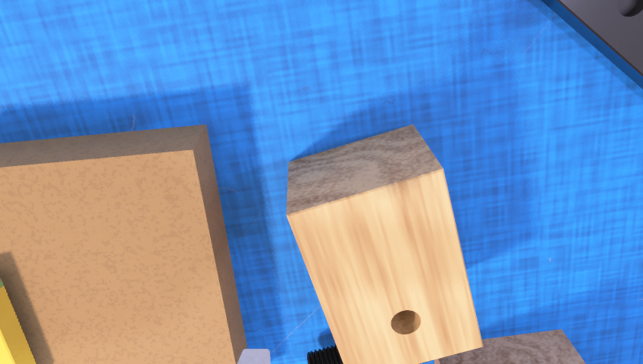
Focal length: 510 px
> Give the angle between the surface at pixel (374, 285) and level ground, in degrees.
0
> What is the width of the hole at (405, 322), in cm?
1.1
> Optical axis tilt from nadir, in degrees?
24
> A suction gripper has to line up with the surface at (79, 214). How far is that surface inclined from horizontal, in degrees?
0
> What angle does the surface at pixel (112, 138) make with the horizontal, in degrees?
90
